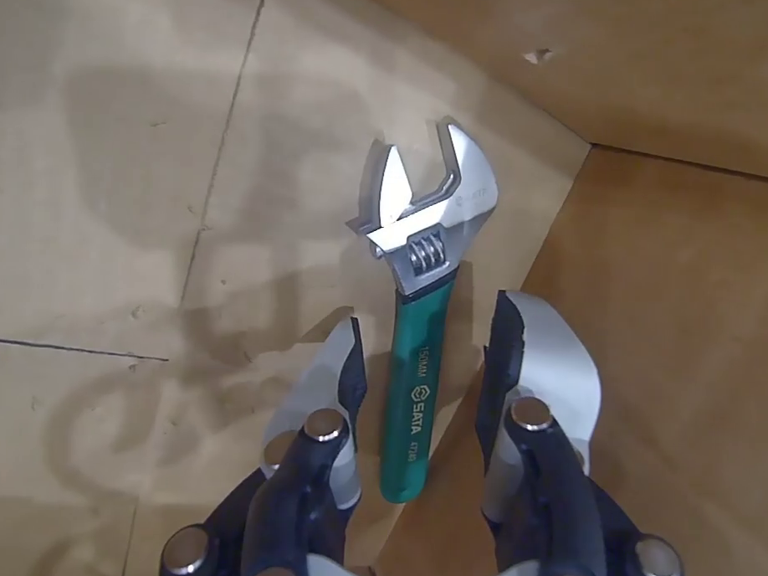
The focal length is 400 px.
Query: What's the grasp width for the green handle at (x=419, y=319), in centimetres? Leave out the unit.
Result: 1.7
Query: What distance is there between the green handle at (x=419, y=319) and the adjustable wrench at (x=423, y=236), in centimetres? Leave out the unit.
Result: 2.7
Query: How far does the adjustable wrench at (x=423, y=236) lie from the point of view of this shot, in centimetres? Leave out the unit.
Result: 11.8
